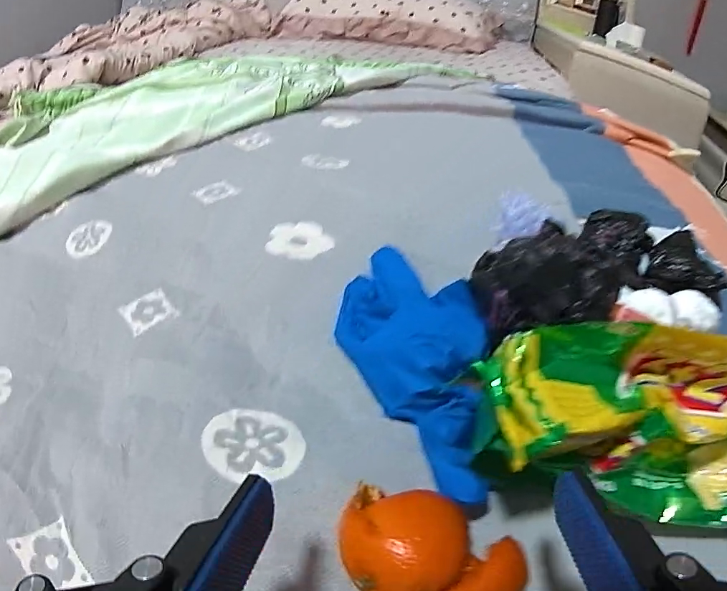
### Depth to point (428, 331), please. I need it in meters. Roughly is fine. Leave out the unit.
0.21

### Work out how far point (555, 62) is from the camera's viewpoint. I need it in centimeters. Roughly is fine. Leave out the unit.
120

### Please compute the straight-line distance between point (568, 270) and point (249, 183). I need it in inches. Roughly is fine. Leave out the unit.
12

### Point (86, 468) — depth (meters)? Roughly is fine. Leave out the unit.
0.17

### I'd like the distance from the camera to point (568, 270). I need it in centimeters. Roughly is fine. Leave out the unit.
18

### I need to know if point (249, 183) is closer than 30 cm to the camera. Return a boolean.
False

